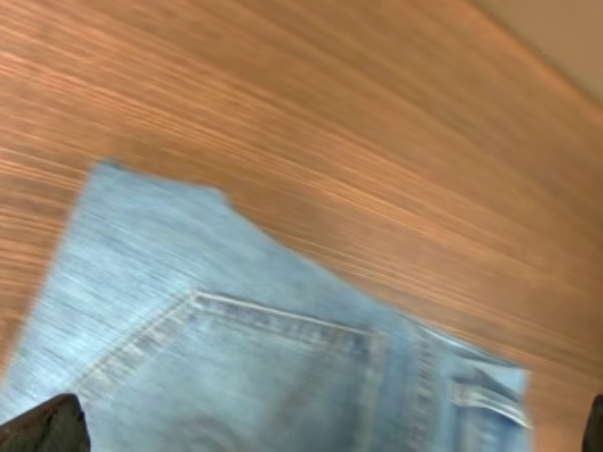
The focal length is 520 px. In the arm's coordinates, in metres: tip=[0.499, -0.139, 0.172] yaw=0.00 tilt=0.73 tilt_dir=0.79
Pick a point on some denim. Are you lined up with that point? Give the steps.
Denim: at (288, 406)
Going straight down, the gripper lands at: (135, 318)
Error right in the picture ≈ 0.083 m
Error up in the picture ≈ -0.054 m
Picture right, in the arm's axes = (cos(yaw), sin(yaw)) = (cos(0.00), sin(0.00)) = (1.000, 0.000)
Picture up, in the arm's axes = (-sin(yaw), cos(yaw)) = (0.000, 1.000)
Move = error right × picture right + error up × picture up = 0.083 × (1.000, 0.000) + (-0.054) × (0.000, 1.000) = (0.083, -0.054) m
New position = tip + move = (0.499, -0.139) + (0.083, -0.054) = (0.582, -0.193) m
Length of the move = √(0.083² + (-0.054)²) = 0.099 m
Lined up (within 0.02 m)? 0.099 ≥ 0.02, so no
